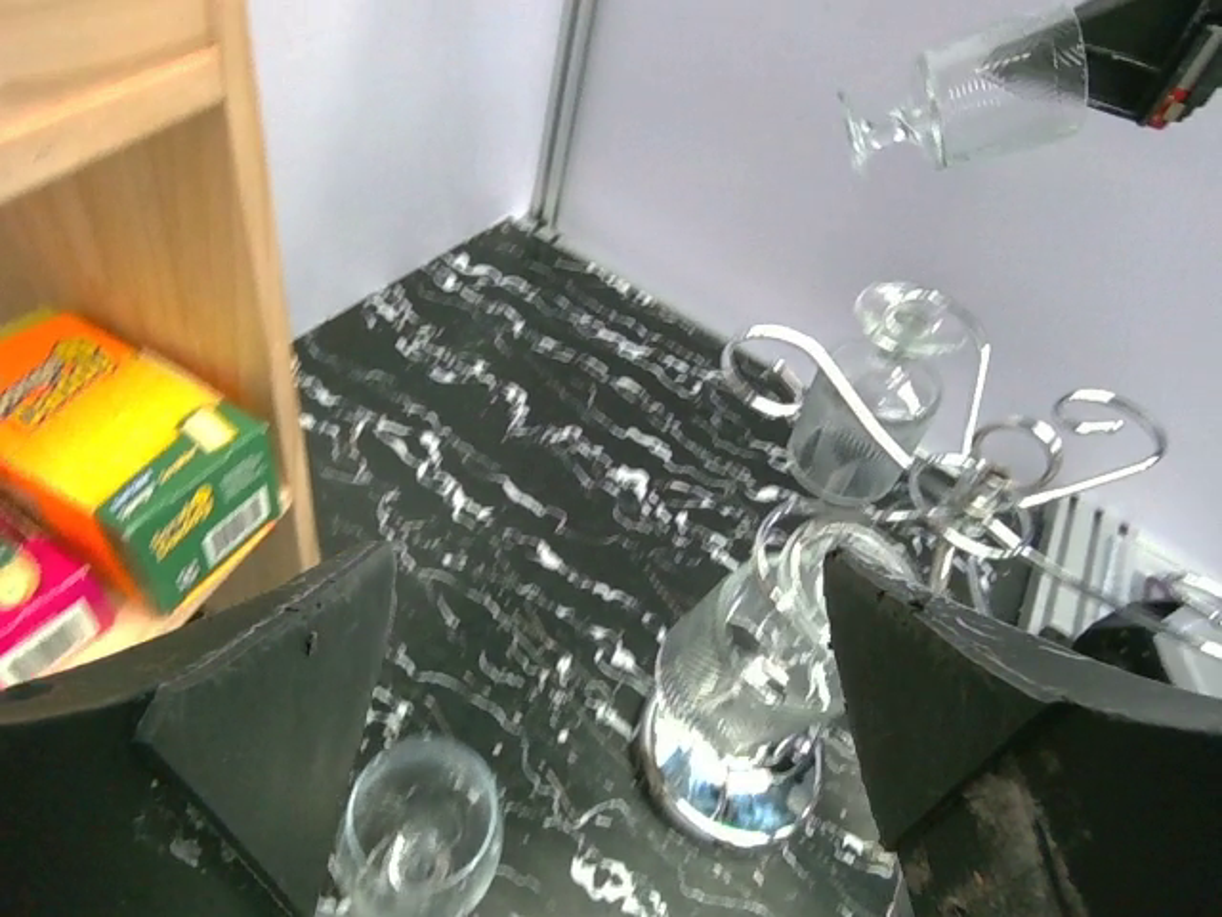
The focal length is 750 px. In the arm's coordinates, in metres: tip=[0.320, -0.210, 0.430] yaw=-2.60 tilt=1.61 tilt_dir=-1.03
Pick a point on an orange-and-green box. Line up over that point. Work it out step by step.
Orange-and-green box: pixel (134, 459)
Going straight down, the gripper lands at: (487, 892)
Gap right in the image ~ -0.166 m
Gap up in the image ~ 0.114 m
Image right, in the arm's axes = (cos(yaw), sin(yaw)) = (cos(-2.60), sin(-2.60)) = (-0.857, -0.516)
Image up, in the arm's axes = (-sin(yaw), cos(yaw)) = (0.516, -0.857)
Move = gap right * image right + gap up * image up = -0.166 * (-0.857, -0.516) + 0.114 * (0.516, -0.857) = (0.201, -0.012) m
Goal = tip + move = (0.320, -0.210) + (0.201, -0.012) = (0.521, -0.222) m
Length of the move = sqrt(0.201**2 + (-0.012)**2) = 0.201 m
Lined up before the move (within 0.02 m)? 0.201 >= 0.02, so no
